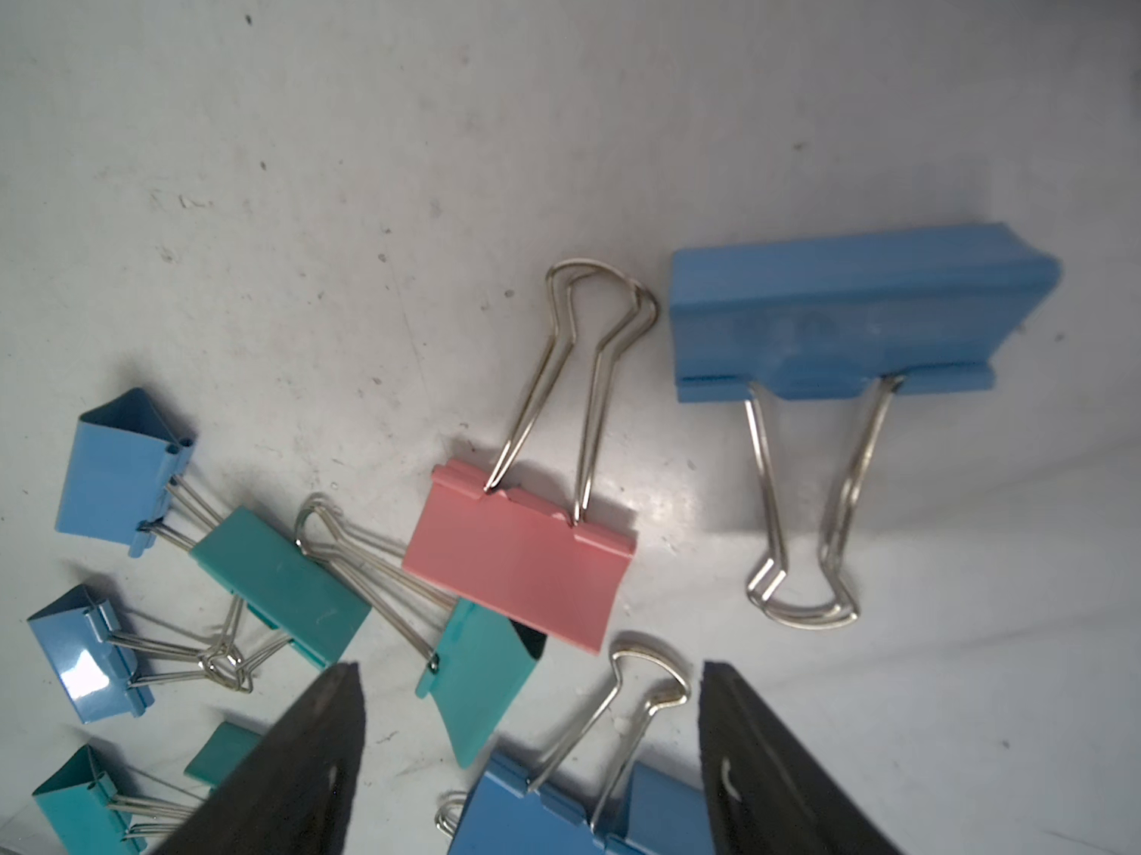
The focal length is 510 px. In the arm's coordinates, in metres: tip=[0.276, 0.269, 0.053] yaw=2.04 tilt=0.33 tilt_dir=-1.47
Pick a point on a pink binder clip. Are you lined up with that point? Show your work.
Pink binder clip: at (516, 554)
Spot straight below the gripper: (564, 602)
Gap right in the picture ≈ -0.013 m
Gap up in the picture ≈ 0.008 m
Picture right, in the arm's axes = (cos(yaw), sin(yaw)) = (cos(2.04), sin(2.04)) = (-0.452, 0.892)
Picture up, in the arm's axes = (-sin(yaw), cos(yaw)) = (-0.892, -0.452)
Move = gap right × picture right + gap up × picture up = -0.013 × (-0.452, 0.892) + 0.008 × (-0.892, -0.452) = (-0.001, -0.015) m
New position = tip + move = (0.276, 0.269) + (-0.001, -0.015) = (0.275, 0.254) m
Distance to move = √((-0.001)² + (-0.015)²) = 0.015 m
Lined up (within 0.02 m)? 0.015 < 0.02, so yes
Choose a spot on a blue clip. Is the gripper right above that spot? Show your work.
Blue clip: at (128, 453)
Spot straight below the gripper: (564, 602)
Gap right in the picture ≈ -0.132 m
Gap up in the picture ≈ 0.016 m
Picture right, in the arm's axes = (cos(yaw), sin(yaw)) = (cos(2.04), sin(2.04)) = (-0.452, 0.892)
Picture up, in the arm's axes = (-sin(yaw), cos(yaw)) = (-0.892, -0.452)
Move = gap right × picture right + gap up × picture up = -0.132 × (-0.452, 0.892) + 0.016 × (-0.892, -0.452) = (0.045, -0.125) m
New position = tip + move = (0.276, 0.269) + (0.045, -0.125) = (0.321, 0.144) m
Distance to move = √(0.045² + (-0.125)²) = 0.133 m
Lined up (within 0.02 m)? 0.133 ≥ 0.02, so no
